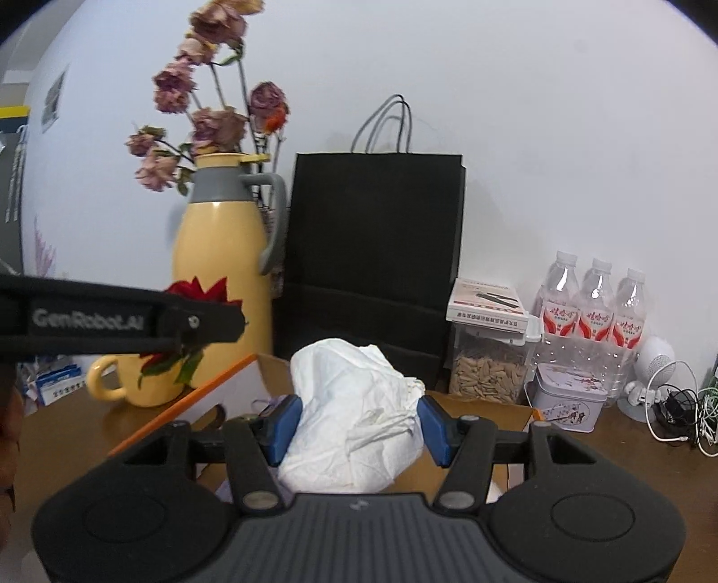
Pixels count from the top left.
Could you tell me how far apart the yellow thermos at [220, 265] and the open cardboard box at [471, 404] really are (cm)?
Answer: Estimated: 32.5 cm.
80 cm — is the open cardboard box at [471, 404] closer than that to the camera?
Answer: Yes
How far do you reckon the point at [393, 468] is from the point at [398, 258] (cm)?
Answer: Roughly 34.7 cm.
